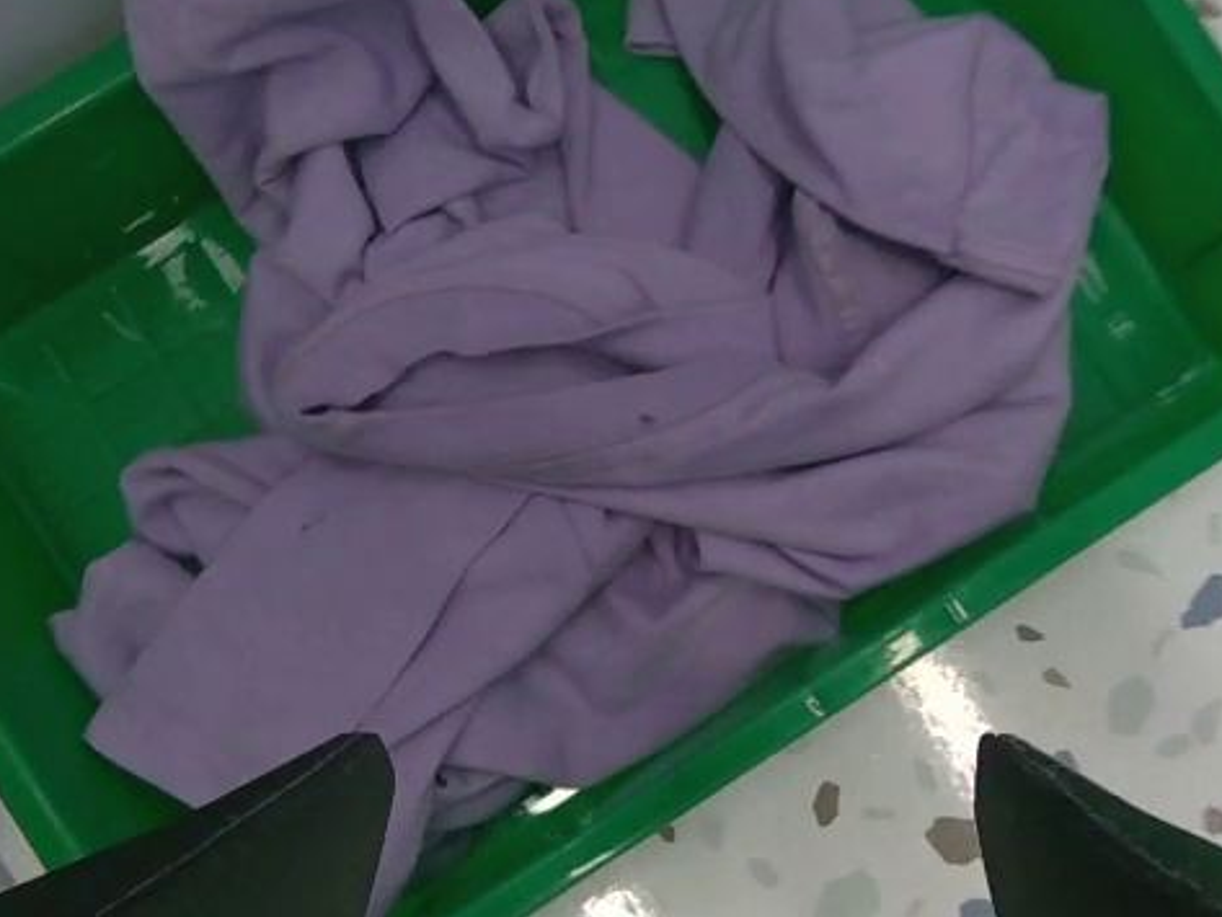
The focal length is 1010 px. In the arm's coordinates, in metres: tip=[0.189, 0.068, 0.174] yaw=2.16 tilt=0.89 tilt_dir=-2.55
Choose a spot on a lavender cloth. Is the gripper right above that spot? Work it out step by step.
Lavender cloth: at (608, 401)
Spot straight below the gripper: (696, 704)
Offset right in the picture ≈ -0.023 m
Offset up in the picture ≈ 0.081 m
Picture right, in the arm's axes = (cos(yaw), sin(yaw)) = (cos(2.16), sin(2.16)) = (-0.556, 0.831)
Picture up, in the arm's axes = (-sin(yaw), cos(yaw)) = (-0.831, -0.556)
Move = offset right * picture right + offset up * picture up = -0.023 * (-0.556, 0.831) + 0.081 * (-0.831, -0.556) = (-0.055, -0.064) m
New position = tip + move = (0.189, 0.068) + (-0.055, -0.064) = (0.134, 0.004) m
Length of the move = sqrt((-0.055)^2 + (-0.064)^2) = 0.084 m
Lined up (within 0.02 m)? 0.084 >= 0.02, so no
